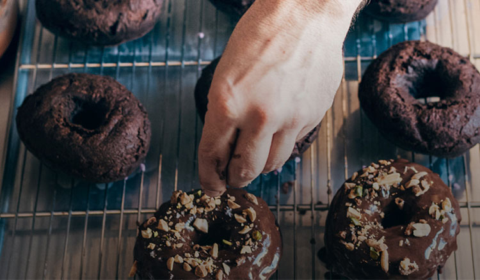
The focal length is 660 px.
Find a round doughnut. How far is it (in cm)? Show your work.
Location: (86, 127)
Edges: (18, 109), (148, 145)
Apparent size = sqrt((148 - 18)^2 + (145 - 109)^2) = 135 px
Physical size: about 8.2 cm
Depth = focal length * physical size / apparent size = 660 * 8.2 / 135 = 40.1 cm
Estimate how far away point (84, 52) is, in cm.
46.1
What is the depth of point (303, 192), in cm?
41.9
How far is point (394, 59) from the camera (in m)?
0.414
